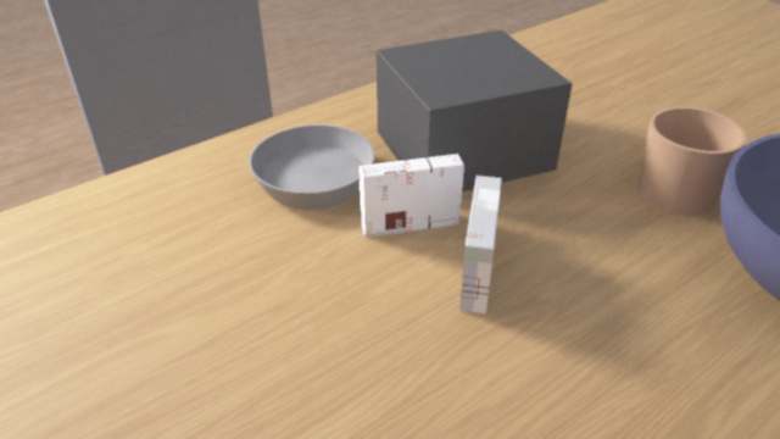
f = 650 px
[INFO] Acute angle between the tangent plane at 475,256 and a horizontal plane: 90°
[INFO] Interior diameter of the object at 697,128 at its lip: 3 inches
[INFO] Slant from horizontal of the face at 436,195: 90°
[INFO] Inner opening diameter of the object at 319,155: 5 inches
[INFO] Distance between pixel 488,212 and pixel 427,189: 3 inches
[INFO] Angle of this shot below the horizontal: 38°
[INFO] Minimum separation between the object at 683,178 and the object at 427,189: 7 inches
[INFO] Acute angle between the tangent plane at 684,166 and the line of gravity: 4°
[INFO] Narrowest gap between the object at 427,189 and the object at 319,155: 1 inch
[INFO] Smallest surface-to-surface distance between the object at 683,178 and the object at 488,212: 6 inches
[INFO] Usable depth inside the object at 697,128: 3 inches
